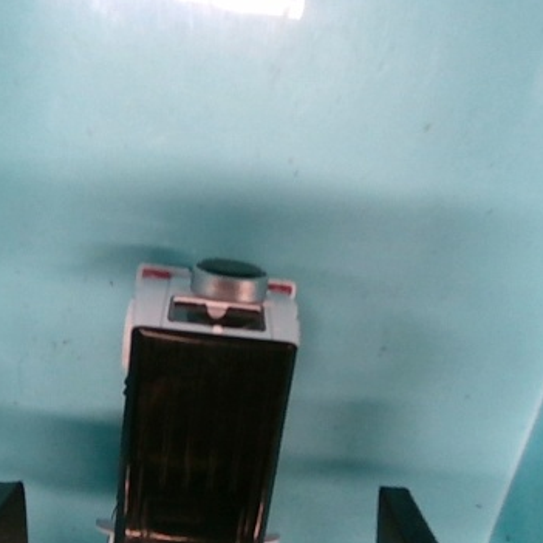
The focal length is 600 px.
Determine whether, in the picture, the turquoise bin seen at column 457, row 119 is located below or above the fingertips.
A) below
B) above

B

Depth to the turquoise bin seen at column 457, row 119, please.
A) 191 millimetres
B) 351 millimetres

A

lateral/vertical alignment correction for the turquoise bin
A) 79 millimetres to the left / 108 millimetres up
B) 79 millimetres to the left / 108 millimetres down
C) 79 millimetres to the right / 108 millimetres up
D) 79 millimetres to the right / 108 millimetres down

C

